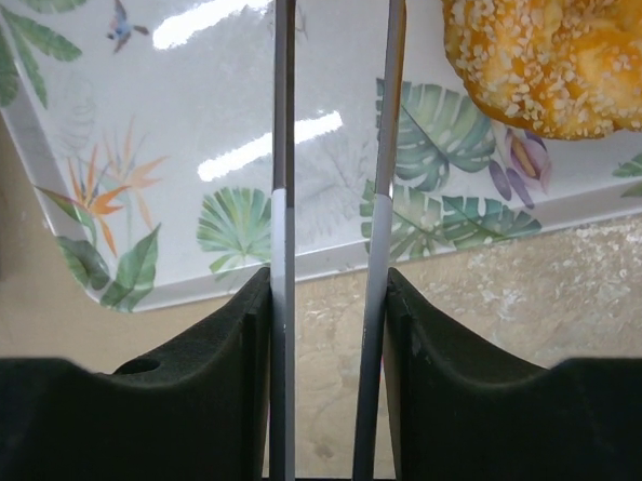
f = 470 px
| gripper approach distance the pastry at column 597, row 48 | 2.2in. |
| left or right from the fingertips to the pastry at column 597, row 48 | Right. |
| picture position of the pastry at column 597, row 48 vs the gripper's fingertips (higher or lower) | Higher. |
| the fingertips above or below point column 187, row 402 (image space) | Above. |
